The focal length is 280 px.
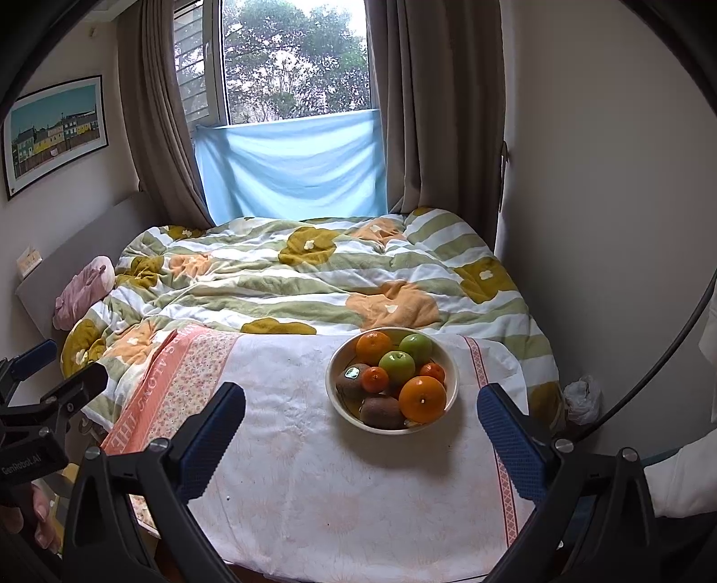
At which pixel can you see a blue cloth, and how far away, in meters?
[291, 166], 1.462 meters

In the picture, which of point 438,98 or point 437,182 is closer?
point 438,98

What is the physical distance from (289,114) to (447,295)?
131.0cm

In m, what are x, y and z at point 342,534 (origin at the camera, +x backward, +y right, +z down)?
(-0.232, -0.019, 0.285)

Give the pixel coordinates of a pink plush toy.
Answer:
(84,292)

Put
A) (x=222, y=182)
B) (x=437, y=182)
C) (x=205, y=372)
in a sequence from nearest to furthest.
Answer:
(x=205, y=372) < (x=437, y=182) < (x=222, y=182)

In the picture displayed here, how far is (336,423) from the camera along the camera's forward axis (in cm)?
36.5

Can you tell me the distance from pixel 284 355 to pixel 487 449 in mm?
370

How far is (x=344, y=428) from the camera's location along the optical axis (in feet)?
1.17

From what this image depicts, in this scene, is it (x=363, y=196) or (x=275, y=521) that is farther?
(x=363, y=196)

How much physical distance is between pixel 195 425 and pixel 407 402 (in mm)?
287

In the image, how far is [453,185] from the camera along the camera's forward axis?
4.030ft

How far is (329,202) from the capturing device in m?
1.57

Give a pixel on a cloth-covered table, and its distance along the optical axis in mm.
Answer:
(314,473), 302 mm

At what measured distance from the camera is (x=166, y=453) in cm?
5.8

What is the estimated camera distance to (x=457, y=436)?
33.2 centimetres

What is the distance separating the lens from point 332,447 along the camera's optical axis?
1.095 feet

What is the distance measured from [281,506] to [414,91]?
138.2cm

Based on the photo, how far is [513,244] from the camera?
119.7cm

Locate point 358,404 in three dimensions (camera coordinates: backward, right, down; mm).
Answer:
(-376, 0, 163)
